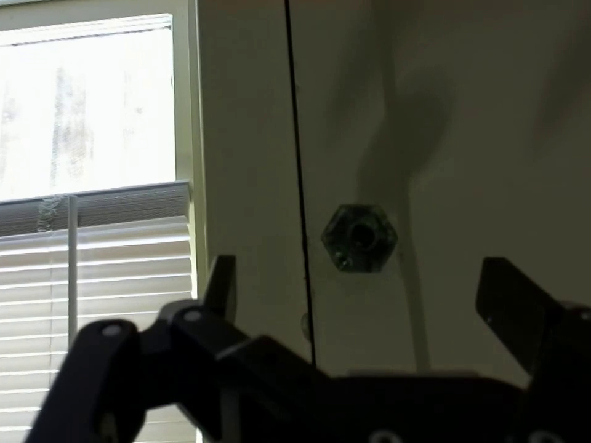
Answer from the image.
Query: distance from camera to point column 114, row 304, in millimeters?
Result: ~538 millimeters
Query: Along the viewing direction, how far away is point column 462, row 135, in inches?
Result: ~8.4 inches
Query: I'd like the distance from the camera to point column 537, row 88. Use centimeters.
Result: ~21.8 centimeters
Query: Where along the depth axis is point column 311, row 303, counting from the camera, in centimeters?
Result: ~20.2 centimeters
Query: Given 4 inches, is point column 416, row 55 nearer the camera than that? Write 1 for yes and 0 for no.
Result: 0
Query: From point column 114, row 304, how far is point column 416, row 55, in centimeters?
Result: ~45.9 centimeters
